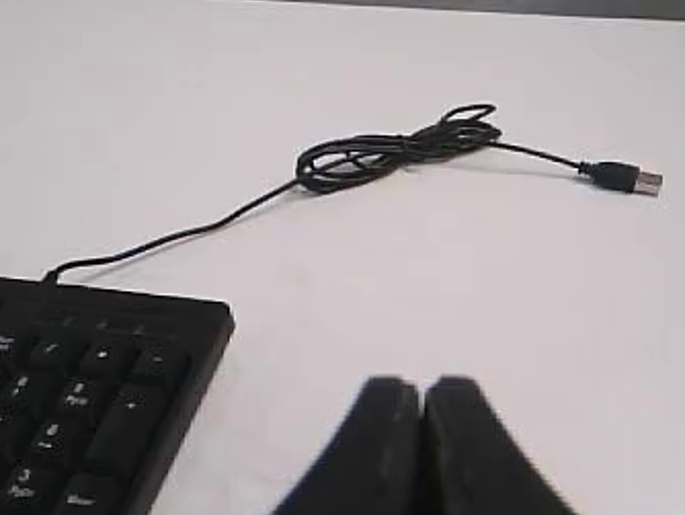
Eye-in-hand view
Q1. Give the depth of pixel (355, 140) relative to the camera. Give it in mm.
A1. 469 millimetres

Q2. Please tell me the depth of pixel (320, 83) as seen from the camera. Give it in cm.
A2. 55 centimetres

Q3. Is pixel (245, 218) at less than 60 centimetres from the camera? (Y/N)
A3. Y

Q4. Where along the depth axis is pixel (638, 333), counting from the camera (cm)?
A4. 37 centimetres

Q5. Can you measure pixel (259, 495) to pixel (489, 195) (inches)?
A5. 7 inches

